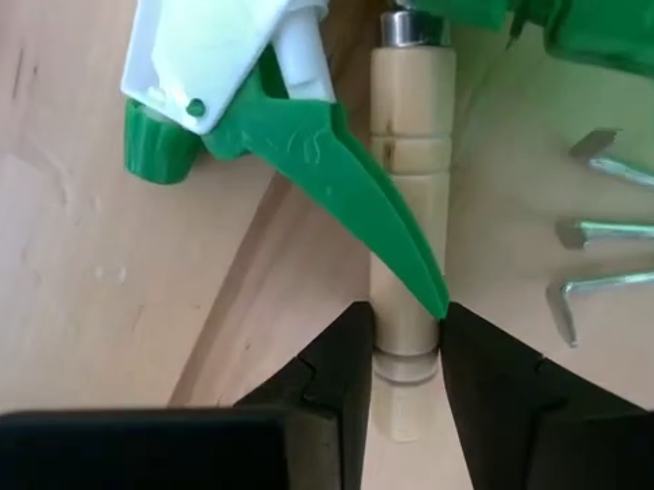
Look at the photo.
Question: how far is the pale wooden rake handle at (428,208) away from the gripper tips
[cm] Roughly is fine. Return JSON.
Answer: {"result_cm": 3}

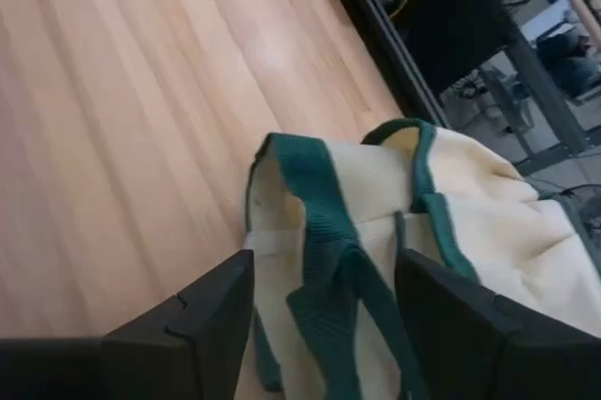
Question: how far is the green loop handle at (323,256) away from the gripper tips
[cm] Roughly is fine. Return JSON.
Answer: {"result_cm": 1}

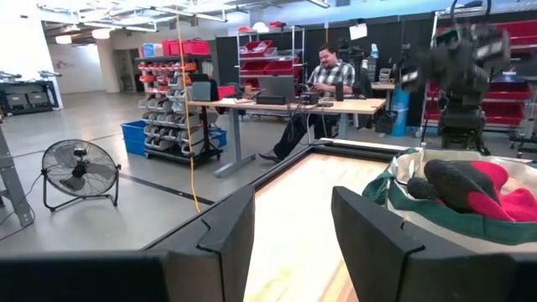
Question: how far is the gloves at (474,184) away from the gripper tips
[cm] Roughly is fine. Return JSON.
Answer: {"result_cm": 15}

